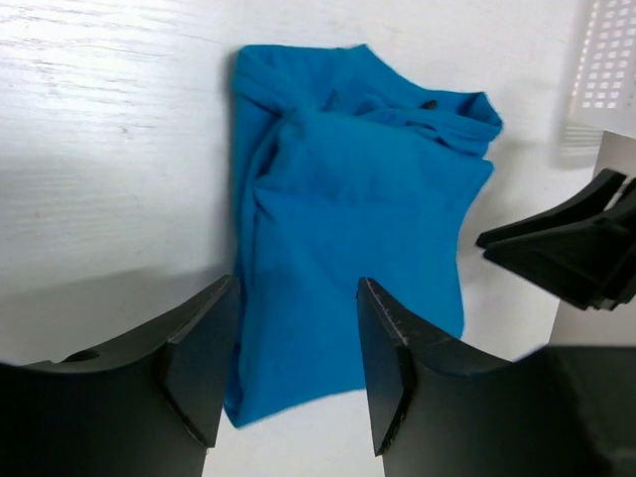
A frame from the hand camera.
Query: Has the spot at <95, 311> got more than 12cm of space between it and the camera? True or false?
Result: true
Query: Which is closer: the spot at <421, 38>, the spot at <302, 45>?
Result: the spot at <302, 45>
Query: camera to the spot at <387, 18> distance pls
Result: 24.4cm
